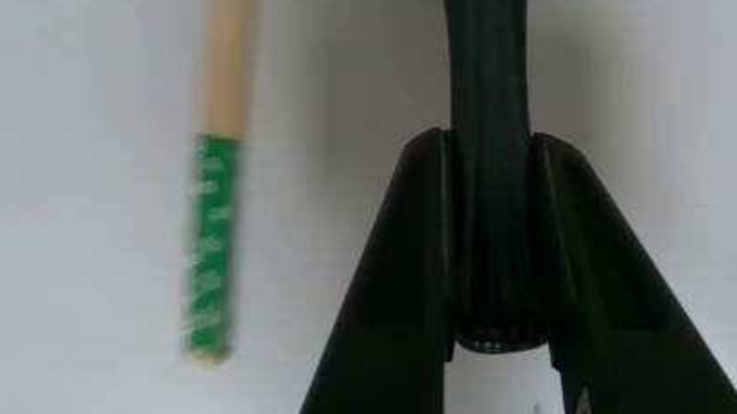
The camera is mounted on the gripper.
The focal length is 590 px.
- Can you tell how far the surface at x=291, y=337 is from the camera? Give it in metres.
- ~0.222 m.
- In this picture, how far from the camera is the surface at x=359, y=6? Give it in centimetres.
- ~20.5 cm.
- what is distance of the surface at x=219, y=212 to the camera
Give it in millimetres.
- ~214 mm.
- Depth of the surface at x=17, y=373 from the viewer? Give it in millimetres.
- ~234 mm.
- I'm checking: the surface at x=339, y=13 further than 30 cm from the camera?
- No.
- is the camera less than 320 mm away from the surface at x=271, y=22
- Yes.
